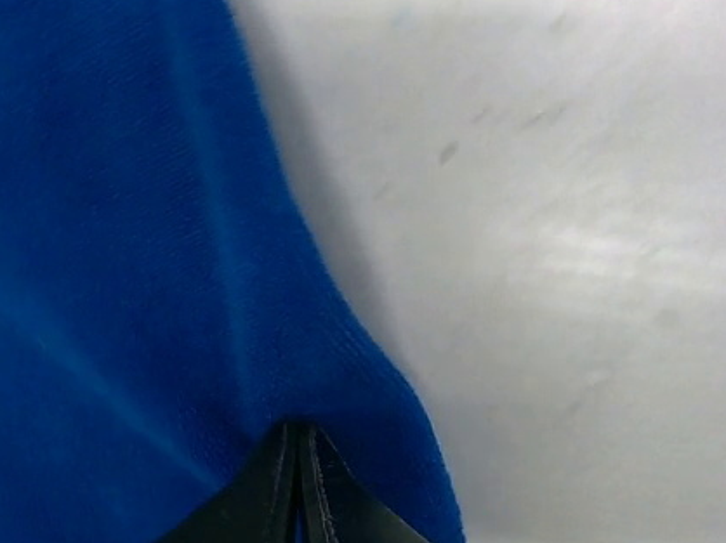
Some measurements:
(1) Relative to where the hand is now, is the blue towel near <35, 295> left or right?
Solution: left
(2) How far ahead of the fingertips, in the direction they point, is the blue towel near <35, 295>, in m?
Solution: 0.018
